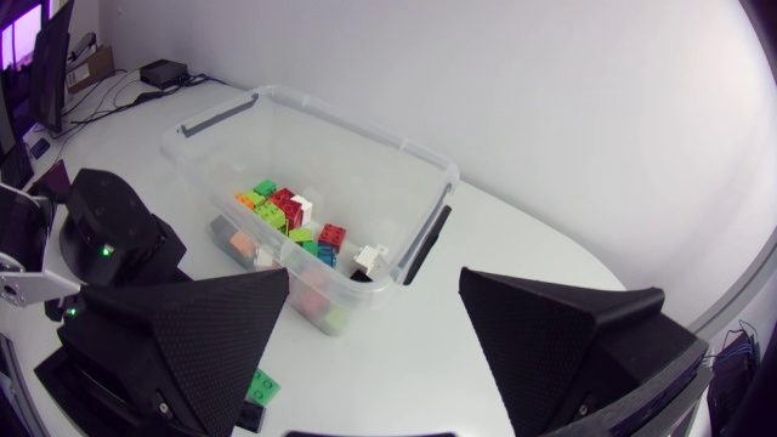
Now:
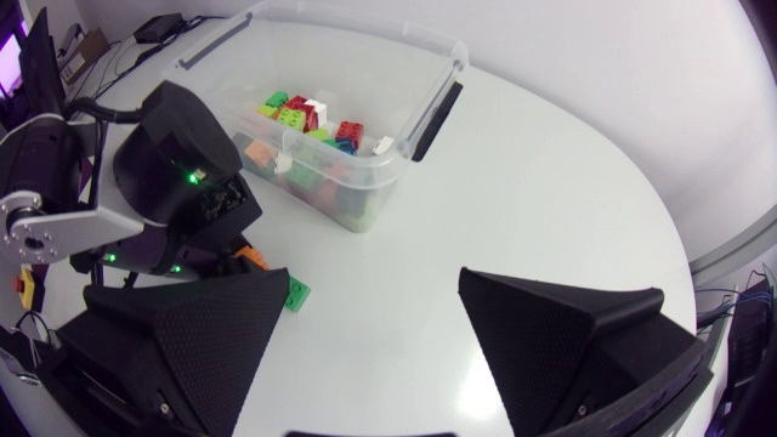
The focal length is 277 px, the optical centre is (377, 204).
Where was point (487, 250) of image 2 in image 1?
[458, 360]
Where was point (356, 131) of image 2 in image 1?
[339, 236]
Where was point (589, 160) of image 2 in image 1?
[561, 267]
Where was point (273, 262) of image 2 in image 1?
hidden
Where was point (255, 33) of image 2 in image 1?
[257, 113]
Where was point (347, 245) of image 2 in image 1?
[320, 347]
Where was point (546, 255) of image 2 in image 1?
hidden
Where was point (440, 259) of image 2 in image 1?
[411, 367]
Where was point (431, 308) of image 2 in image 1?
[401, 413]
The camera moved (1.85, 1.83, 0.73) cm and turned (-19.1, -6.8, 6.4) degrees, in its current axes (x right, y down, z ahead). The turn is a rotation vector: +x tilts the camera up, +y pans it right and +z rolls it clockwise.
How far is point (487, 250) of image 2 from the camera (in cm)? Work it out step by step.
Same point in image 1: (458, 360)
Lens distortion: too large to triangulate
Depth ≈ 32.0 cm
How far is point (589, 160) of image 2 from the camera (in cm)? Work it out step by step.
Same point in image 1: (561, 267)
Lens distortion: too large to triangulate
Depth ≈ 40.2 cm
